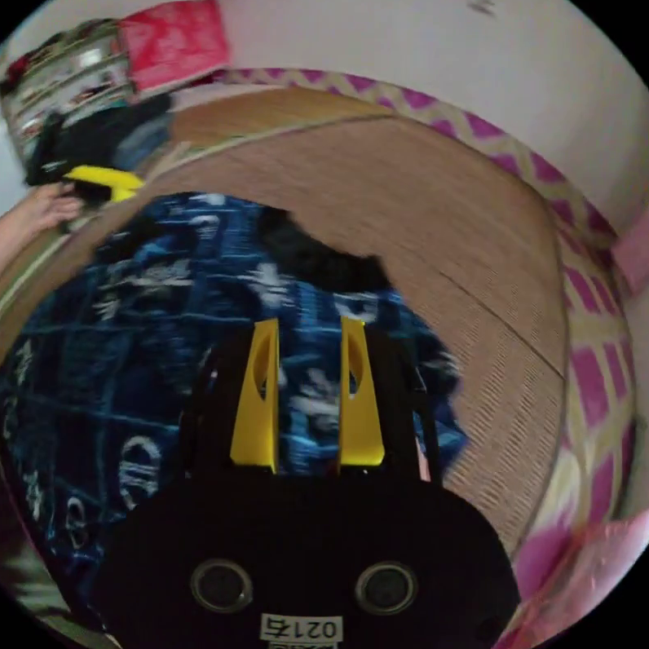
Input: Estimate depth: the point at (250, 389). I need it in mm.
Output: 78 mm.
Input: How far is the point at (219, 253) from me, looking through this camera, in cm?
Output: 29 cm.
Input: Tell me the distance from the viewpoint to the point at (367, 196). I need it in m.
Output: 0.41 m.
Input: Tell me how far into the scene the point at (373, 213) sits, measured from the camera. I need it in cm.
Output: 38 cm.
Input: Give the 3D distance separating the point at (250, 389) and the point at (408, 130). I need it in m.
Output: 1.19 m.
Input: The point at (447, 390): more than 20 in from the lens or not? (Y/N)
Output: N.
